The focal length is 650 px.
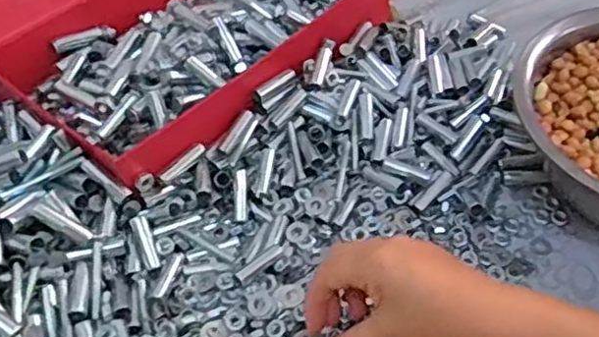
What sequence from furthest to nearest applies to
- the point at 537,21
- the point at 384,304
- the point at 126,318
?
1. the point at 537,21
2. the point at 126,318
3. the point at 384,304

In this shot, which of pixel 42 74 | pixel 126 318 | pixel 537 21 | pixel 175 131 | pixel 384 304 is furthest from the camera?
pixel 537 21

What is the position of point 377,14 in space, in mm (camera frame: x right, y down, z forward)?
(75, -143, 601)

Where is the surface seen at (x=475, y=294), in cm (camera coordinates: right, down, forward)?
(10.0, 7.2, 35.6)

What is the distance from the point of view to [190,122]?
1.677ft

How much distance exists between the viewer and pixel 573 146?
1.482 feet

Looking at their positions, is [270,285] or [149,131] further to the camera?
[149,131]

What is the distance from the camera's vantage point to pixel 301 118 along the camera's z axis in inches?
21.35

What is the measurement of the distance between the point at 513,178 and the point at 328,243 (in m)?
0.157

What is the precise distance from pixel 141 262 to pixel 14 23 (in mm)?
253

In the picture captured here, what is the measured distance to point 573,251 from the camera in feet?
1.501

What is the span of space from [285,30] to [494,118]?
0.640 feet

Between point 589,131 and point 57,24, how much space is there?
0.455 meters

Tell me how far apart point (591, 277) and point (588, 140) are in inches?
4.01

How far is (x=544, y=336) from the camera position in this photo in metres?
0.343

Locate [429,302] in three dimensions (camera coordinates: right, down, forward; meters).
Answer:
(0.074, 0.076, 0.359)

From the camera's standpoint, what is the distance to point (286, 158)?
52.6 cm

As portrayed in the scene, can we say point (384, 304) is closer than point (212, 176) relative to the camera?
Yes

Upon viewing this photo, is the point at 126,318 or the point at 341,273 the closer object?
the point at 341,273

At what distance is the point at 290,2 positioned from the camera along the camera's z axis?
1.997 ft

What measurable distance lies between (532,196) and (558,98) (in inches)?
3.16

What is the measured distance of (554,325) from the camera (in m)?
0.343

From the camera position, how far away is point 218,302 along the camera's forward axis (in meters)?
0.458
